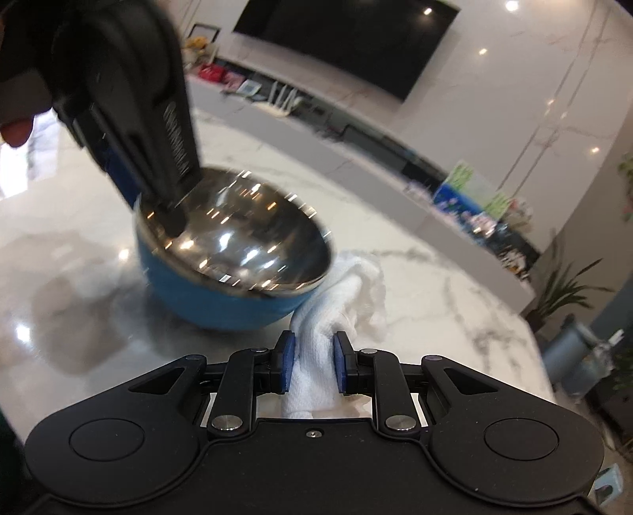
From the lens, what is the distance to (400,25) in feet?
3.661

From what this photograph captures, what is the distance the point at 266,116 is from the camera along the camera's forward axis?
1.416 meters

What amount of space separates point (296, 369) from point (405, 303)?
215 millimetres

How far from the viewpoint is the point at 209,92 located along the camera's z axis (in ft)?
4.755

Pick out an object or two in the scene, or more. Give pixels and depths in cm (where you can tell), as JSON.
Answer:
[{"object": "white cloth", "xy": [340, 301], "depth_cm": 14.5}, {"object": "bowl", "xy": [234, 269]}]

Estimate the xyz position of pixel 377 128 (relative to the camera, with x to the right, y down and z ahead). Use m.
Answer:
(0.353, -0.774, 1.506)

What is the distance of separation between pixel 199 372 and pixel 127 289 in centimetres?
11.4

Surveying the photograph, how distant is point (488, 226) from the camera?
54.42 inches

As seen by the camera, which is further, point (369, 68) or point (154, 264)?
point (369, 68)

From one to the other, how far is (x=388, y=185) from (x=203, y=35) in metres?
1.733

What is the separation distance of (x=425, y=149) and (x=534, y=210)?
740 mm

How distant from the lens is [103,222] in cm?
18.5

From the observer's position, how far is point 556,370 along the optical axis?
1.185 meters

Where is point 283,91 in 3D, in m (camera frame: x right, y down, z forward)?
(-0.185, -1.031, 1.522)

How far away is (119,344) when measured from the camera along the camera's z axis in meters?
0.129

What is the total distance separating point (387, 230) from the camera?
46.1cm

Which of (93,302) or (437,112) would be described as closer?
(93,302)

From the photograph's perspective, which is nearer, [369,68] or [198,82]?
[369,68]
